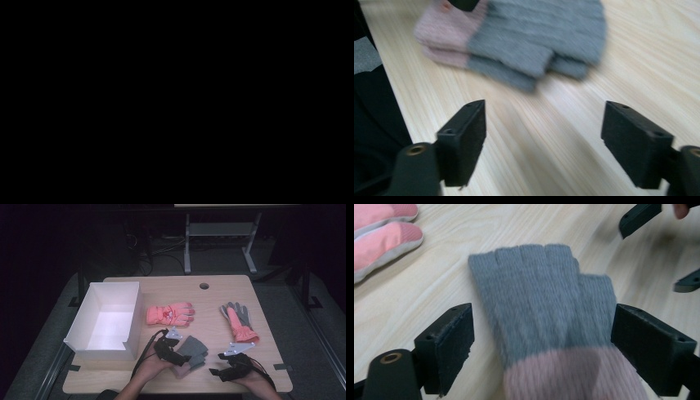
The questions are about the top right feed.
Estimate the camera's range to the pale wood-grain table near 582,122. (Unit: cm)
13.0 cm
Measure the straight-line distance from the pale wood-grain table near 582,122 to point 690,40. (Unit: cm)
12.0 cm
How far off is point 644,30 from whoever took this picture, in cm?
16.0 cm
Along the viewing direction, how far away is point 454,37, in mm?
148 mm
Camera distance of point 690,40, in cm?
15.0 cm
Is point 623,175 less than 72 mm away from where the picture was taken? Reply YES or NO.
NO
